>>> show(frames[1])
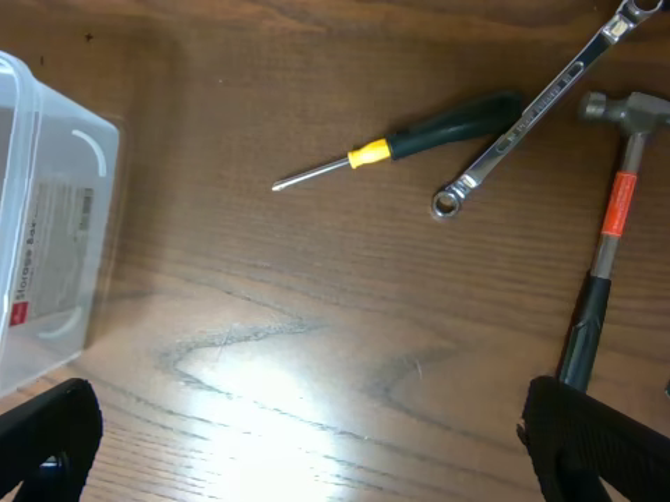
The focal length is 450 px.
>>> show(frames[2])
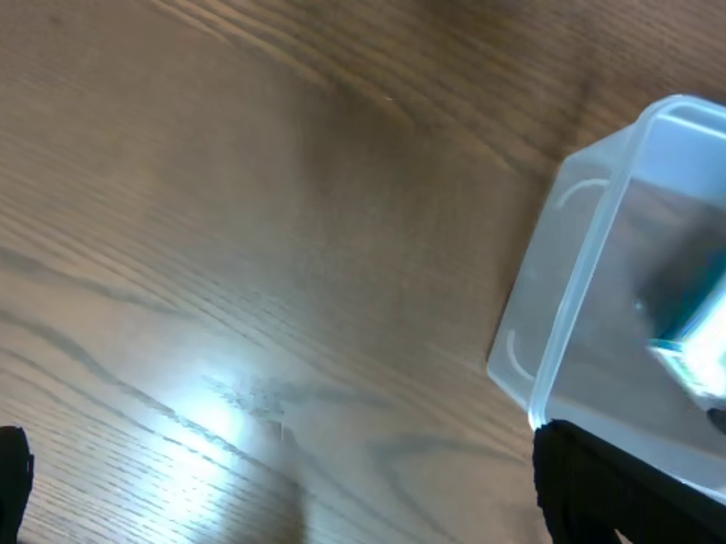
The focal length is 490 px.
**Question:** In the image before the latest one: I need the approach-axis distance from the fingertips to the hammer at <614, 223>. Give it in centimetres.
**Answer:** It's 15.8 cm.

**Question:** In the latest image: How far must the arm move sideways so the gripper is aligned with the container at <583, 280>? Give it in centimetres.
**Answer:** It comes to 14.0 cm right.

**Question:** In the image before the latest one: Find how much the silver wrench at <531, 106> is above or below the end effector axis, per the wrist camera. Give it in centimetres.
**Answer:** Nudge it 3.9 cm up.

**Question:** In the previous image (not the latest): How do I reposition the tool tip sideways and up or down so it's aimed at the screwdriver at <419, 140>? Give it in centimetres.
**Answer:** I'd say 6.5 cm right and 2.1 cm up.

